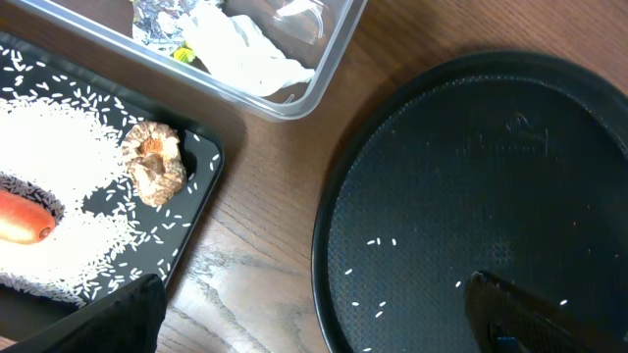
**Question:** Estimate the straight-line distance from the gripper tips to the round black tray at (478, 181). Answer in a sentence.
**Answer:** The straight-line distance between the gripper tips and the round black tray at (478, 181) is 9.8 in.

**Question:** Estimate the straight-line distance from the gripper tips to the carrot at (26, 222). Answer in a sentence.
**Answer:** The straight-line distance between the gripper tips and the carrot at (26, 222) is 9.7 in.

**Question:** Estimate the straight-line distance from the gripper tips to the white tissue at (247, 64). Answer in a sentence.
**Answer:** The straight-line distance between the gripper tips and the white tissue at (247, 64) is 7.9 in.

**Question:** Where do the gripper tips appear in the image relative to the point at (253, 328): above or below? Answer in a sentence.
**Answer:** In the image, the gripper tips are above the point at (253, 328).

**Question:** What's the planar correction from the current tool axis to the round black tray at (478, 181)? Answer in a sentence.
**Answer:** In the gripper's frame, pointing the fingers straight at the round black tray at (478, 181) calls for a shift of 5.8 in right and 2.4 in down.

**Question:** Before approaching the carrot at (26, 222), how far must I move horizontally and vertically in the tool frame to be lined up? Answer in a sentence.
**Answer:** Aligning the claw with the carrot at (26, 222) in the tool frame takes 8.2 in left and 2.2 in down.

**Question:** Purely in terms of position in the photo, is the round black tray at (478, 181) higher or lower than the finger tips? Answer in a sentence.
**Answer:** In the photo, the round black tray at (478, 181) appears higher than the finger tips.

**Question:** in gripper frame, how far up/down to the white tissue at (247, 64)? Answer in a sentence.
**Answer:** The gripper's vertical error to the white tissue at (247, 64), expressed in its own frame, is 1.7 in up.

